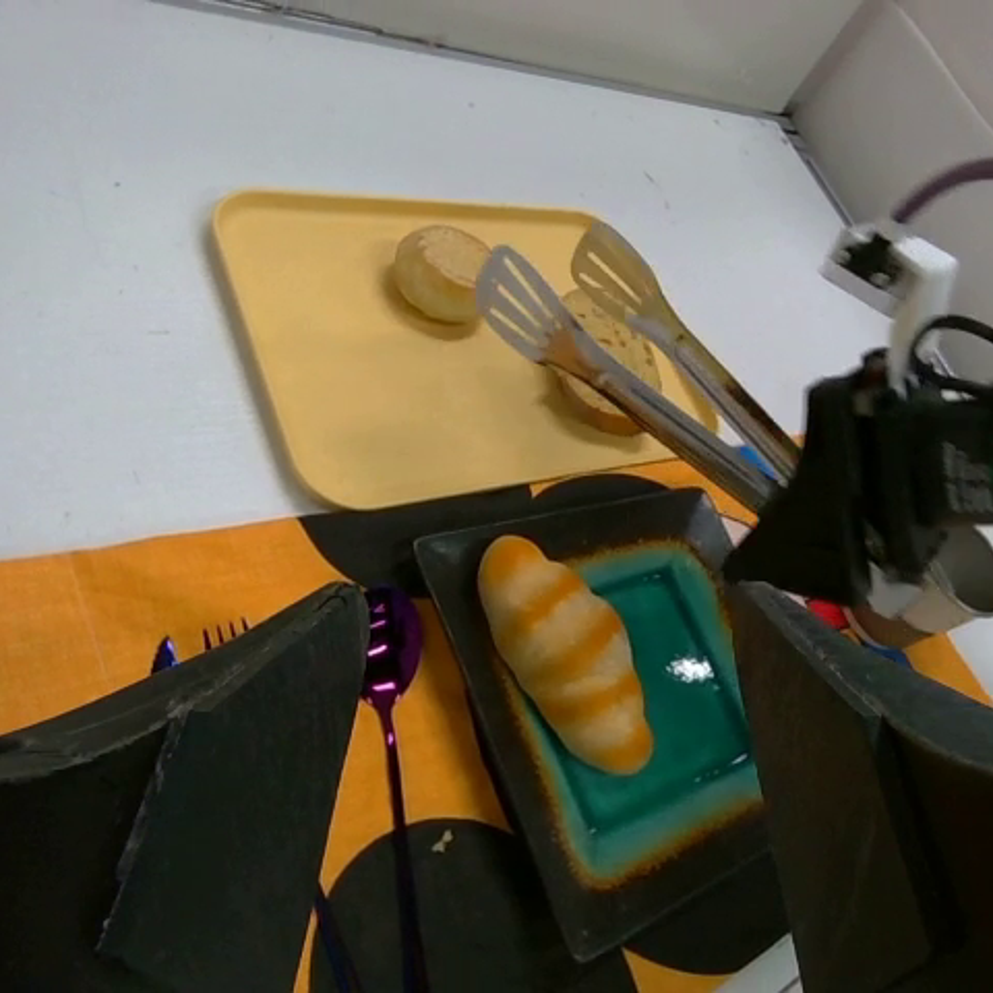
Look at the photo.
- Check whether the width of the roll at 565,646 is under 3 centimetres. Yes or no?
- no
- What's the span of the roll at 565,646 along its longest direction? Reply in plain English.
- Tip to tip, the roll at 565,646 measures about 12.8 centimetres.
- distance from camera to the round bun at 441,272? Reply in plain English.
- The round bun at 441,272 sits 48.0 centimetres from the camera.
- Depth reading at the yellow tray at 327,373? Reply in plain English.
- The z-distance from the camera to the yellow tray at 327,373 is 44.9 centimetres.
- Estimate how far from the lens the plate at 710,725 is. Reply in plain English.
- The camera sees the plate at 710,725 at a depth of 45.0 centimetres.
